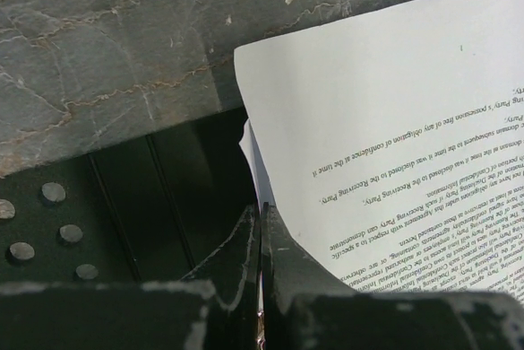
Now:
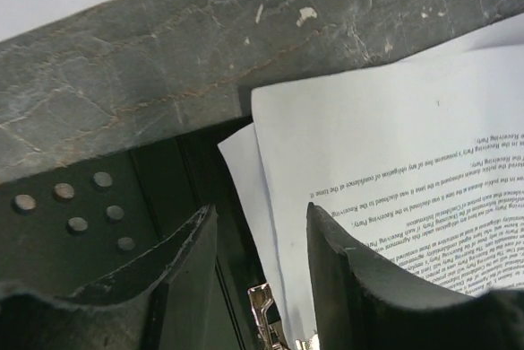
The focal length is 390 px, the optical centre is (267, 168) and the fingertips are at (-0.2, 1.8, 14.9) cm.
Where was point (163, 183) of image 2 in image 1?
[131, 193]
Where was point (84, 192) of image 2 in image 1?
[29, 209]
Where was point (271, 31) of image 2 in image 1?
[257, 9]
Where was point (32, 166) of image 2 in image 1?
out of view
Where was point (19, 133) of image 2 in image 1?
out of view
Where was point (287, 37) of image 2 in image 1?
[275, 16]
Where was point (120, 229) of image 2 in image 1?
[78, 254]
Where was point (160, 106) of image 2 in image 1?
[125, 98]
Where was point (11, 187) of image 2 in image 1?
out of view
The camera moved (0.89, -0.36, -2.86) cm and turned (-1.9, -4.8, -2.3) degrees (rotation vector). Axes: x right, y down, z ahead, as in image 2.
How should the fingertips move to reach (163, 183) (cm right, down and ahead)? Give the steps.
In image 1: (131, 193)
Lens distortion: small
Corrected for the turn = (131, 193) rotated by (1.9, 4.8, 2.3) degrees = (166, 175)
Disparity in y = 175 − 183 = -8 px, too small to triangulate
Estimated depth ≈ 16.8 cm
Right of the camera = (x − centre x) × depth ÷ focal length = (163 − 267) × 16.8 ÷ 390 = -4.5 cm
Down from the camera = (y − centre y) × depth ÷ focal length = (183 − 168) × 16.8 ÷ 390 = 0.6 cm
From the fingertips = (right, down, depth) − fingertips = (-4.5, 0.6, 16.8) − (-0.2, 1.8, 14.9) = (-4.3, -1.2, 1.9) cm
Between the fingers? no
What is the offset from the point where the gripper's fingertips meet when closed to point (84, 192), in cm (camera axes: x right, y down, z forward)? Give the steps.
In image 1: (29, 209)
Lens distortion: small
Corrected for the turn = (29, 209) rotated by (1.9, 4.8, 2.3) degrees = (71, 186)
Disparity in x = 71 − 84 = -13 px
Pixels from centre = 71 − 267 = -196 px
Depth = (focal length × move right − pixels from centre × move ahead) ÷ disparity = (390 × 0.89 − (-196) × (-2.86)) ÷ (-13) = (347.1 − 560.56) ÷ (-13) = -213.46 ÷ (-13) = 16.4 cm
Right of the camera = (x − centre x) × depth ÷ focal length = (84 − 267) × 16.4 ÷ 390 = -7.7 cm
Down from the camera = (y − centre y) × depth ÷ focal length = (192 − 168) × 16.4 ÷ 390 = 1.0 cm
From the fingertips = (right, down, depth) − fingertips = (-7.7, 1.0, 16.4) − (-0.2, 1.8, 14.9) = (-7.5, -0.8, 1.5) cm
Between the fingers? no
